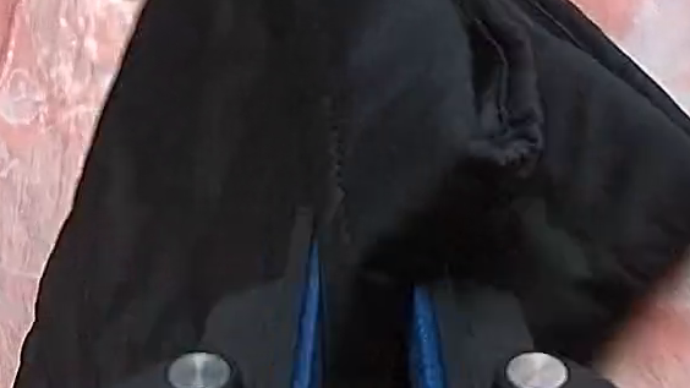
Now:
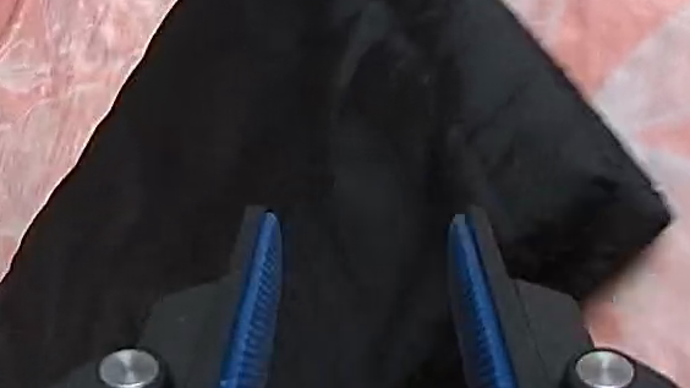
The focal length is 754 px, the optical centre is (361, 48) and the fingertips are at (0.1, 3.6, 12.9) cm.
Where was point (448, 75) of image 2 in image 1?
[439, 41]
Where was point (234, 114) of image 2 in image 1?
[218, 121]
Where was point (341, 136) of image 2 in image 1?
[331, 131]
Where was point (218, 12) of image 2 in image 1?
[188, 6]
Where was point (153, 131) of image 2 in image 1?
[143, 146]
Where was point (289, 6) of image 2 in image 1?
out of view
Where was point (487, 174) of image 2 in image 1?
[501, 154]
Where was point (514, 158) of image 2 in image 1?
[530, 131]
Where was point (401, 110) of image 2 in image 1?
[392, 92]
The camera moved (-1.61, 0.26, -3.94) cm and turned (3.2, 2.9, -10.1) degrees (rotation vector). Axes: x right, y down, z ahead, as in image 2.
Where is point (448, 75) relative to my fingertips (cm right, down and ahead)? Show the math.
Match in image 1: (439, 41)
Lens distortion: small
Without the rotation = (439, 41) rotated by (-3.2, -2.9, 10.1) degrees = (397, 93)
Parallax in x = 397 - 448 = -51 px
Pixels from centre = 397 - 361 = 36 px
Depth = (focal length × move right - pixels from centre × move ahead) / parallax = (754 × (-1.61) - 36 × (-3.94)) / (-51) = (-1213.94 - (-141.84)) / (-51) = -1072.1 / (-51) = 21.0 cm
Right of the camera = (x - centre x) × depth / focal length = (448 - 361) × 21.0 / 754 = 2.4 cm
Down from the camera = (y - centre y) × depth / focal length = (75 - 48) × 21.0 / 754 = 0.8 cm
Offset = (right, down, depth) - fingertips = (2.4, 0.8, 21.0) - (0.1, 3.6, 12.9) = (2.3, -2.8, 8.1) cm
Between the fingers? no
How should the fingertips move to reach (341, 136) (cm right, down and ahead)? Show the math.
Match in image 1: (331, 131)
Lens distortion: small
Without the rotation = (331, 131) rotated by (-3.2, -2.9, 10.1) degrees = (274, 164)
Parallax in x = 274 - 341 = -67 px
Pixels from centre = 274 - 361 = -87 px
Depth = (focal length × move right - pixels from centre × move ahead) / parallax = (754 × (-1.61) - (-87) × (-3.94)) / (-67) = (-1213.94 - 342.78) / (-67) = -1556.72 / (-67) = 23.2 cm
Right of the camera = (x - centre x) × depth / focal length = (341 - 361) × 23.2 / 754 = -0.6 cm
Down from the camera = (y - centre y) × depth / focal length = (136 - 48) × 23.2 / 754 = 2.7 cm
Offset = (right, down, depth) - fingertips = (-0.6, 2.7, 23.2) - (0.1, 3.6, 12.9) = (-0.7, -0.9, 10.3) cm
Between the fingers? no
